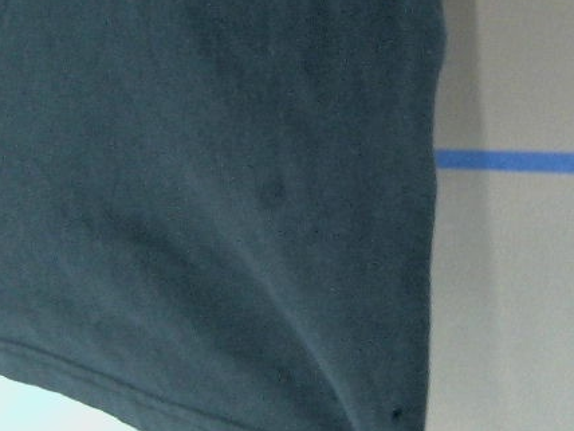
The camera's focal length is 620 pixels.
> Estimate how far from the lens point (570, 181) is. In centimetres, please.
About 25.3 cm.
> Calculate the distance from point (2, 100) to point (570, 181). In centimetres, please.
About 30.5 cm.
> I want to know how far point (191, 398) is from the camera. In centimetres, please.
About 31.1 cm.
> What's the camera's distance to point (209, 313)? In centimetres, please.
About 30.6 cm.
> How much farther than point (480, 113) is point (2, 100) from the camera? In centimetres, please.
About 10.4 cm.
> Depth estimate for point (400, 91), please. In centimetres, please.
About 24.0 cm.
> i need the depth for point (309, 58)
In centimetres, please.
About 25.3 cm.
